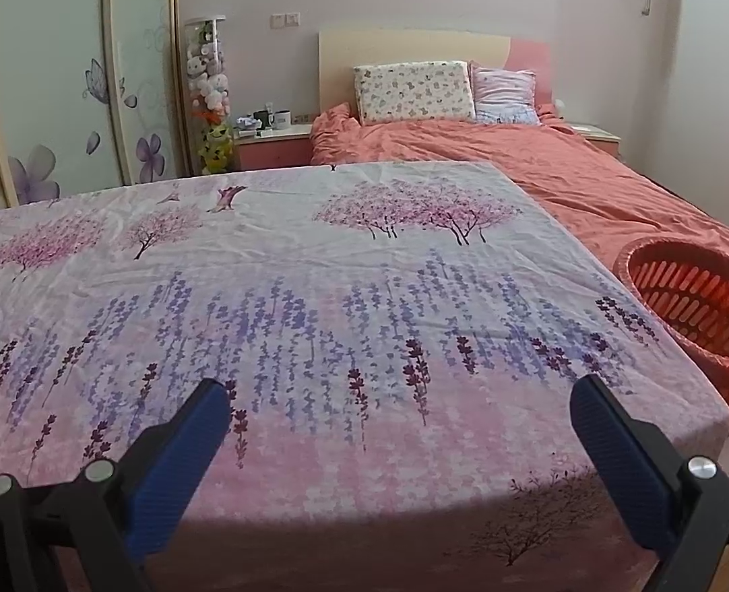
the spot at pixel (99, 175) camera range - 1.39 m
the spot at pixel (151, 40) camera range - 1.65 m
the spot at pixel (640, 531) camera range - 0.06 m
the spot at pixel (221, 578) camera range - 0.20 m
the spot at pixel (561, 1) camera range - 1.99 m
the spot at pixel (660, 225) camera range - 1.05 m
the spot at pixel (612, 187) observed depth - 1.34 m
